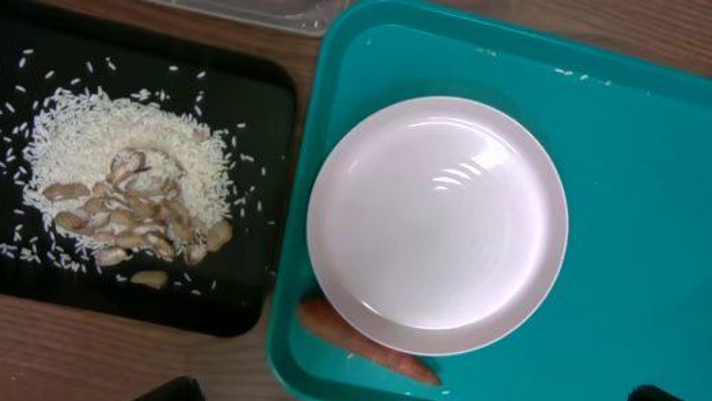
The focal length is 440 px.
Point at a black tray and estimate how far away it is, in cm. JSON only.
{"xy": [247, 87], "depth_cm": 30.9}
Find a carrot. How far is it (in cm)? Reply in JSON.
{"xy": [321, 318], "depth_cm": 32.1}
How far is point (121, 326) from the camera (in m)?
0.34
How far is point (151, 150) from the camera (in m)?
0.30
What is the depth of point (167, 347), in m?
0.34
